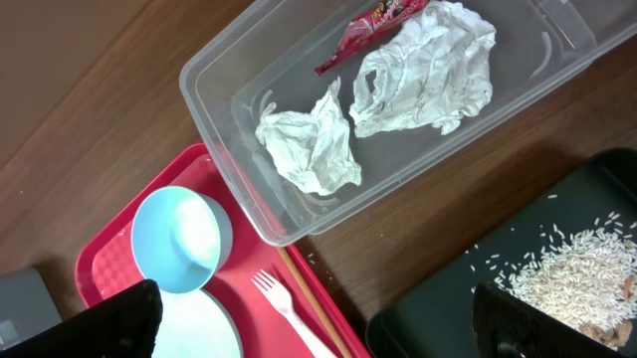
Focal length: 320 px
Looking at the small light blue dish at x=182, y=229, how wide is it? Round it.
11 centimeters
